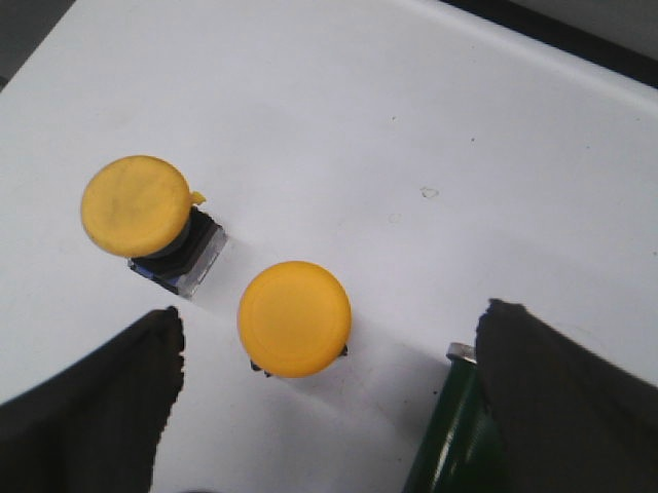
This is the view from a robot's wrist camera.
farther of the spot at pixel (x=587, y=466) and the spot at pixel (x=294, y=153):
spot at pixel (x=294, y=153)
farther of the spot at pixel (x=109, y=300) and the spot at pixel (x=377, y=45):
spot at pixel (x=377, y=45)
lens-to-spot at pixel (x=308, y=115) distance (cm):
27.7
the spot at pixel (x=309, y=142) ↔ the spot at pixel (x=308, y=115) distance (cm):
1.6
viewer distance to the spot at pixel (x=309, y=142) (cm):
27.2
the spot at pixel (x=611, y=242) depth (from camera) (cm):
25.8
